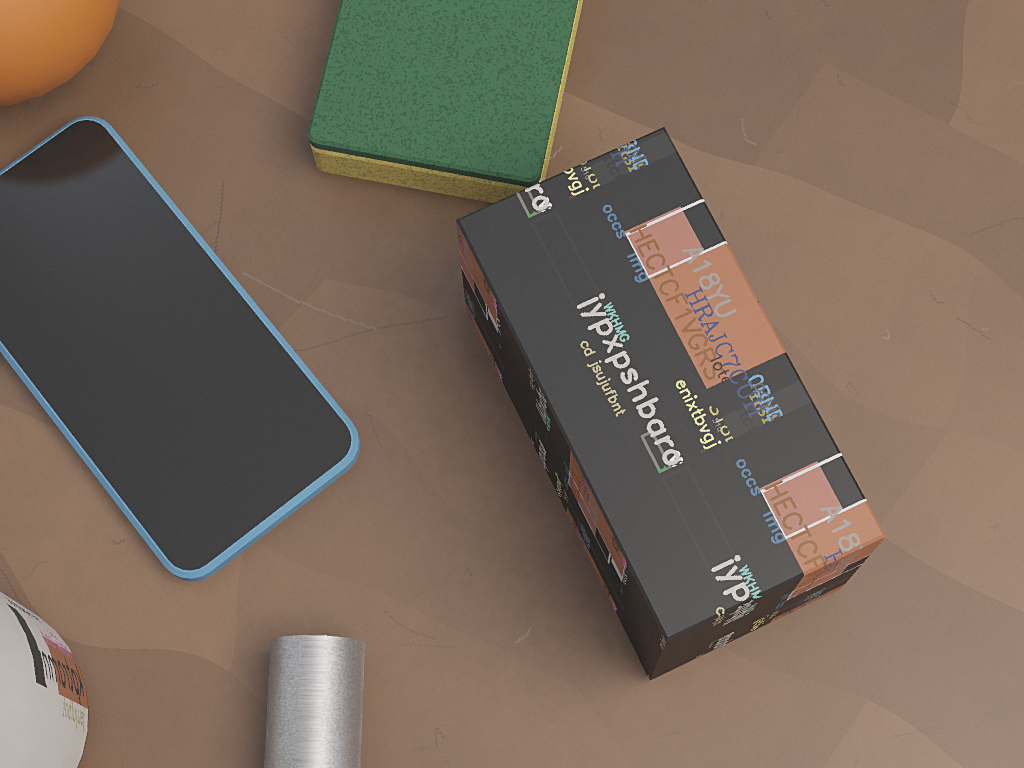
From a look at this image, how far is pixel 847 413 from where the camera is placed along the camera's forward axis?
56.9 cm

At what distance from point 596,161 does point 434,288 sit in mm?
91

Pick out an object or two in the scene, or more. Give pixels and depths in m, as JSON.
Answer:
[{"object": "phone", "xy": [156, 355], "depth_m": 0.569}]

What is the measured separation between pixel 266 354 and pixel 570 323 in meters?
0.114

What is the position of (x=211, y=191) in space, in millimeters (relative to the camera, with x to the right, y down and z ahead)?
(-94, -60, 593)

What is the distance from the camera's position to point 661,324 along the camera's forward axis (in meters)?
0.498

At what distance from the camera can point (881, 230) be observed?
1.922ft

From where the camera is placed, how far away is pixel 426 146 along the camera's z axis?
569 millimetres

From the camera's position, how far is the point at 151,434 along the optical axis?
56.2cm

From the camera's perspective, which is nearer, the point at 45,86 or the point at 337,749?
the point at 337,749

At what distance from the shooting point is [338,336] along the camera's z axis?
0.579m

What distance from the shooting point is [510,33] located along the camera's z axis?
0.579m

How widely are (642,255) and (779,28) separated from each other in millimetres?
140

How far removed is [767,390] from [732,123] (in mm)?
134

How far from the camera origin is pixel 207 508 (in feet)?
1.822

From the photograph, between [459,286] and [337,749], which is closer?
[337,749]

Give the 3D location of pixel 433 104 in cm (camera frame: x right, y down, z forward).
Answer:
(-2.4, -8.5, 57.3)

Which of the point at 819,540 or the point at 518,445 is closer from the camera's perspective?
the point at 819,540
